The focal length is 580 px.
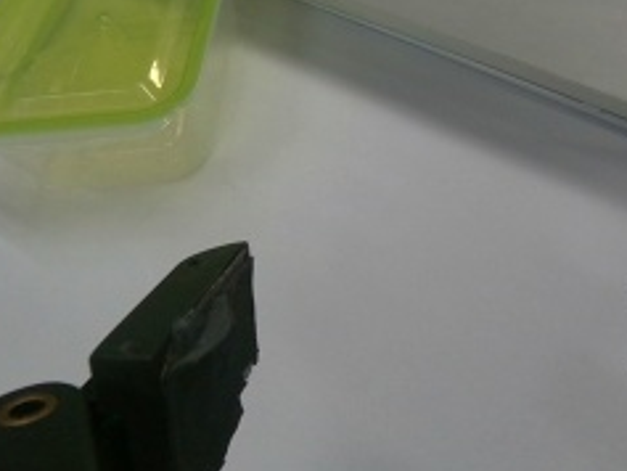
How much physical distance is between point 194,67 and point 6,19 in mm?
114

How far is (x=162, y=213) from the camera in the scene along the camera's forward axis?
27.1cm

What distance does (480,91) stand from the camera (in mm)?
276

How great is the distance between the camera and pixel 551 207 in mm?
232

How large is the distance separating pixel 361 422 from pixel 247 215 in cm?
10.6

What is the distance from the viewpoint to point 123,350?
72mm

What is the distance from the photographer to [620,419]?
0.180 metres

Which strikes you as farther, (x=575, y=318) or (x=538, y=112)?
(x=538, y=112)

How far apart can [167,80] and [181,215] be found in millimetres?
58

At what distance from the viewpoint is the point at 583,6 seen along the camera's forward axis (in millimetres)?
275

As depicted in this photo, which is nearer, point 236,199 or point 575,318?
point 575,318

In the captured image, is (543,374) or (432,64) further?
(432,64)

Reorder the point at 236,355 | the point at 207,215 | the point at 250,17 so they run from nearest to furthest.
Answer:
1. the point at 236,355
2. the point at 207,215
3. the point at 250,17

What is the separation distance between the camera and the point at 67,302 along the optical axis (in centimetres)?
25.3

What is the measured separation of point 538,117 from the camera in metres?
0.260

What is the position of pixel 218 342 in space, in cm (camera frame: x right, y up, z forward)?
(-1.3, -1.6, 8.6)

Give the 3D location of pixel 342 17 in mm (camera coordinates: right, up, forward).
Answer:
(17, 122, 326)

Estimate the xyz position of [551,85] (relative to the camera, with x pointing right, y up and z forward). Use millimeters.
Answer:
(111, 70, 257)

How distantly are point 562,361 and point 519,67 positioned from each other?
143 millimetres

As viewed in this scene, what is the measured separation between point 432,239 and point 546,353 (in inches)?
2.57

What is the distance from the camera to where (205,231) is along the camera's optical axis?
0.261m

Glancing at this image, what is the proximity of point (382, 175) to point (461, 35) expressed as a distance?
0.087 m

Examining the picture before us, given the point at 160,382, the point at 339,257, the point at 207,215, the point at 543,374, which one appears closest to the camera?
the point at 160,382
